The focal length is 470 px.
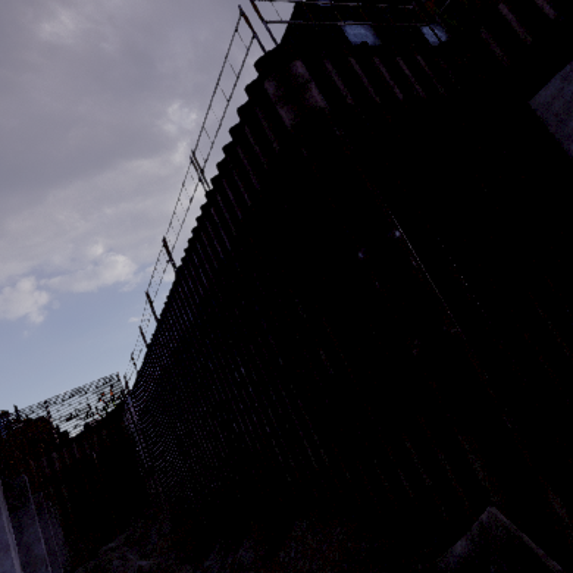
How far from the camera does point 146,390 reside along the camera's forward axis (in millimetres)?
21405

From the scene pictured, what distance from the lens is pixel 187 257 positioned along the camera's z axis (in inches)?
458

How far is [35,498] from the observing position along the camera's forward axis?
14063 millimetres

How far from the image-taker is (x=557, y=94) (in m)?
3.41

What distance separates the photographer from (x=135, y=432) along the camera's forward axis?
27.4 m
